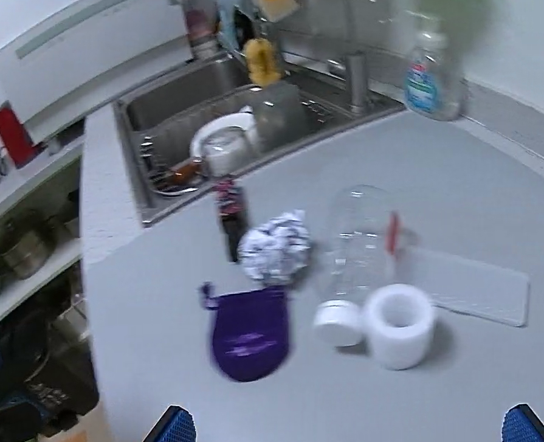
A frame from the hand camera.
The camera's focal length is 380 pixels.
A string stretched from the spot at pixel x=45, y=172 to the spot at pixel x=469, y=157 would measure 1.122 m.
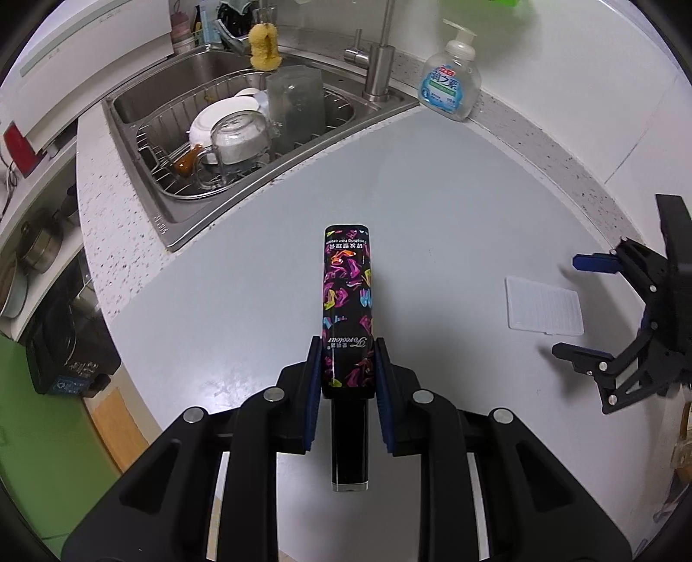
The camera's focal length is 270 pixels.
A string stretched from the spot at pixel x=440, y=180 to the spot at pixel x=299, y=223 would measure 0.159 m.
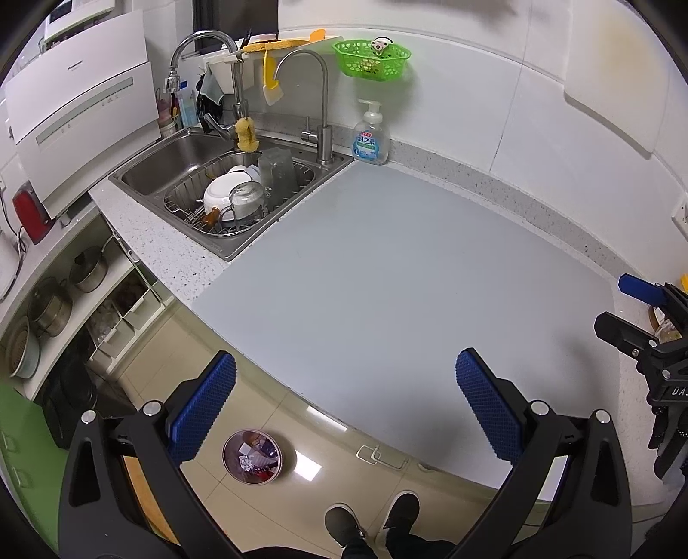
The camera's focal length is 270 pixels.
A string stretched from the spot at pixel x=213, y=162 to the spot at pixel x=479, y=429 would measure 0.803 m.
